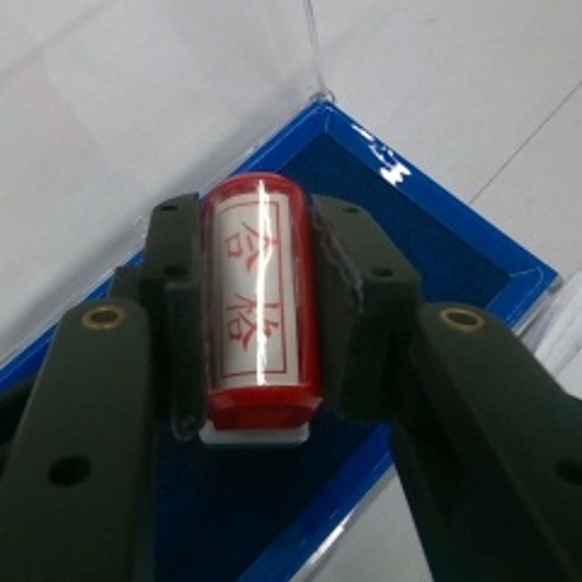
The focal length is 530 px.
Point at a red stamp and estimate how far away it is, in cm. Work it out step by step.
Location: (258, 301)
Opposite edges: (259, 443), (262, 173)
Apparent span = √((262 − 259)² + (443 − 173)²) = 270 px
Actual span ≈ 5.6 cm
Distance = focal length × actual span ÷ apparent span = 530 × 5.6 ÷ 270 = 11.0 cm
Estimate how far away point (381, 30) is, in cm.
18.9
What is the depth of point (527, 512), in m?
0.05
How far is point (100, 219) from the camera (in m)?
0.17
